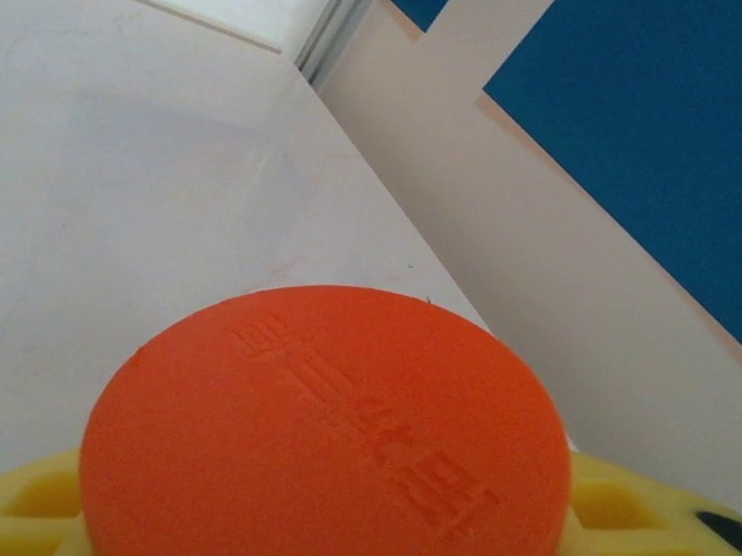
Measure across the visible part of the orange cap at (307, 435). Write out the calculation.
True size ≈ 5.8 cm
Edge pixels: (85, 435), (563, 435)
Apparent size = 563 - 85 = 478 px
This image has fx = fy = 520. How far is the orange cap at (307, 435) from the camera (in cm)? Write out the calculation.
Distance from the camera = focal length · true size / apparent size = 520 · 5.8 / 478 = 6.3 cm
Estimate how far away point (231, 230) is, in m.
0.35
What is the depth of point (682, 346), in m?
0.40
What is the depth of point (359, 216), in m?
0.47
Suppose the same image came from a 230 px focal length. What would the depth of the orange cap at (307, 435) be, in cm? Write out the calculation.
Distance from the camera = focal length · true size / apparent size = 230 · 5.8 / 478 = 2.8 cm
